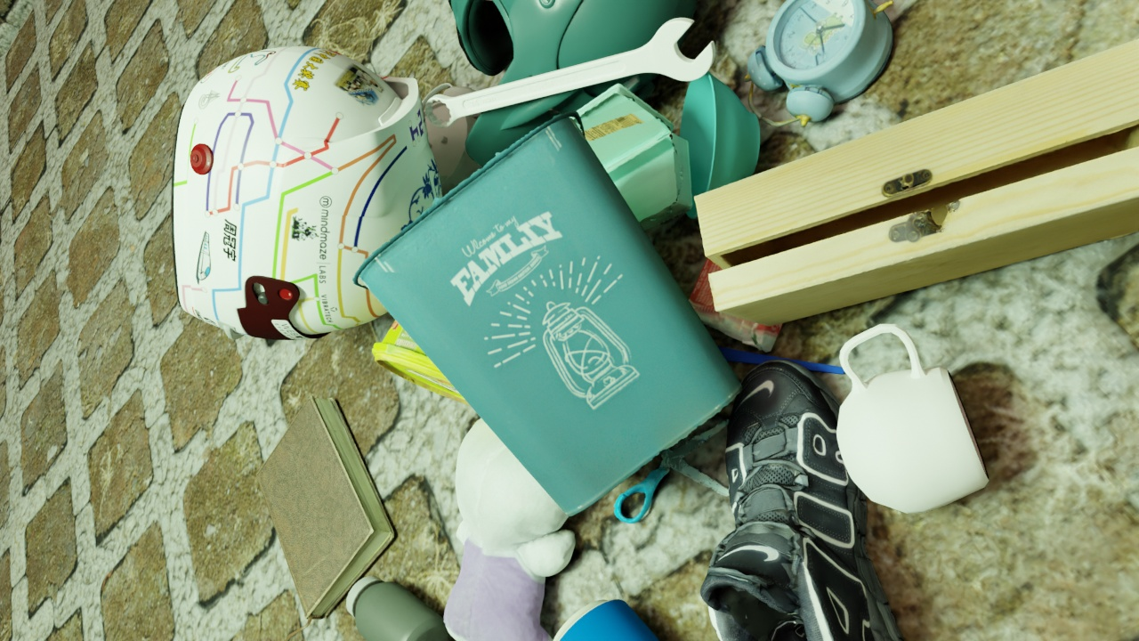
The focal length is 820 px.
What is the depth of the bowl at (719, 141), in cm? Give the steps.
Edge pixels: (708, 73), (708, 191)
Real size ≈ 9.6 cm
Apparent size = 191 - 73 = 118 px
Depth = focal length * real size / apparent size = 820 * 9.6 / 118 = 66.7 cm
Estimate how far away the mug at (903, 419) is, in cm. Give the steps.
Edge pixels: (862, 331), (931, 510)
Real size ≈ 12.2 cm
Apparent size = sqrt((931 - 862)^2 + (510 - 331)^2) = 192 px
Depth = focal length * real size / apparent size = 820 * 12.2 / 192 = 52.1 cm
